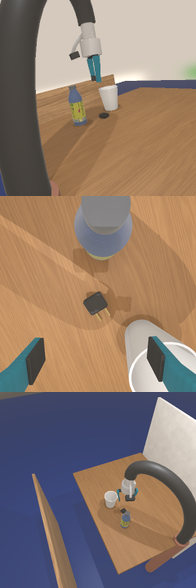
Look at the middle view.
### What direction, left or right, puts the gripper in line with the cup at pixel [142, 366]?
right

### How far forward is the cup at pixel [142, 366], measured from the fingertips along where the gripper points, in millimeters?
106

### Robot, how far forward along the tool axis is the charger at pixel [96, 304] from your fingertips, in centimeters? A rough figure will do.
14

